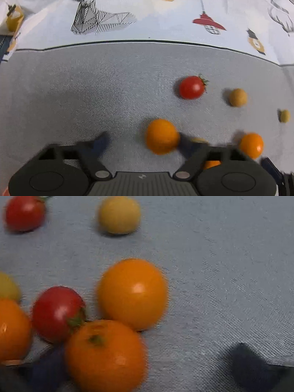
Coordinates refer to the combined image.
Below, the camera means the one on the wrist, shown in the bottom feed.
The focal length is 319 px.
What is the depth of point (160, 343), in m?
0.161
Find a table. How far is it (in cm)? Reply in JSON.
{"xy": [240, 244], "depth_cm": 20.9}
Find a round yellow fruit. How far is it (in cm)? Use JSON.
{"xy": [119, 215], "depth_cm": 20.9}
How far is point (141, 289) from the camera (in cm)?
15.2
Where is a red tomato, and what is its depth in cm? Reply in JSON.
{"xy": [58, 314], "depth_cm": 15.3}
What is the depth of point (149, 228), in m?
0.222
